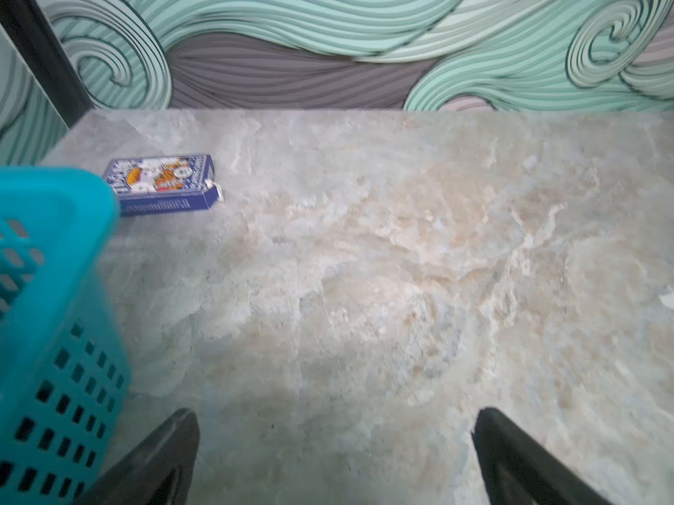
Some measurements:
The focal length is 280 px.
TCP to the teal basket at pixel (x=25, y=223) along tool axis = 5.5 cm
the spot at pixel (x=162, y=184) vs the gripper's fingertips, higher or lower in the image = Higher
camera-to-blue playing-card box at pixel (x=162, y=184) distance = 24.6 cm
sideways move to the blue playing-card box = Left: 15.1 cm
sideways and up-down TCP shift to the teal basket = Left: 13.8 cm; up: 4.3 cm
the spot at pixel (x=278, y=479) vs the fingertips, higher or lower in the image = Lower
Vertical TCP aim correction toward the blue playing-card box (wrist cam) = Up
